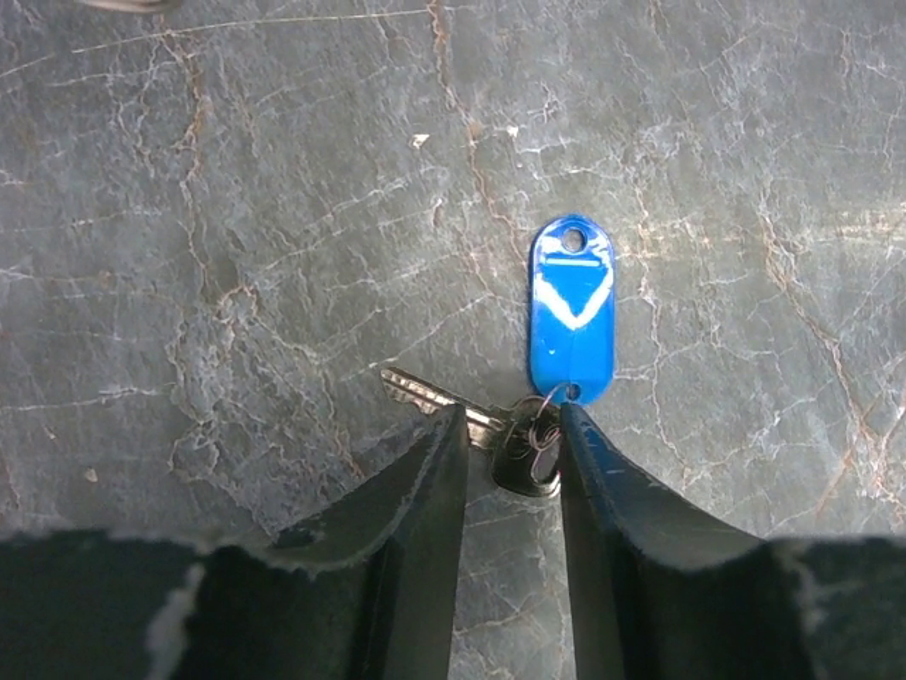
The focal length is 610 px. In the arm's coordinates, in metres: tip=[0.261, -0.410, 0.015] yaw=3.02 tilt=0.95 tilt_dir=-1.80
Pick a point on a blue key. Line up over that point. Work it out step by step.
Blue key: at (574, 248)
Going straight down, the gripper lands at: (508, 416)
Offset right in the image ≈ 0.017 m
Offset up in the image ≈ 0.043 m
Image right, in the arm's axes = (cos(yaw), sin(yaw)) = (cos(3.02), sin(3.02)) = (-0.993, 0.121)
Image up, in the arm's axes = (-sin(yaw), cos(yaw)) = (-0.121, -0.993)
Move = offset right × image right + offset up × image up = 0.017 × (-0.993, 0.121) + 0.043 × (-0.121, -0.993) = (-0.022, -0.041) m
New position = tip + move = (0.261, -0.410) + (-0.022, -0.041) = (0.239, -0.451) m
Distance to move = √((-0.022)² + (-0.041)²) = 0.047 m
Lined up before moving (within 0.02 m)? 0.047 ≥ 0.02, so no
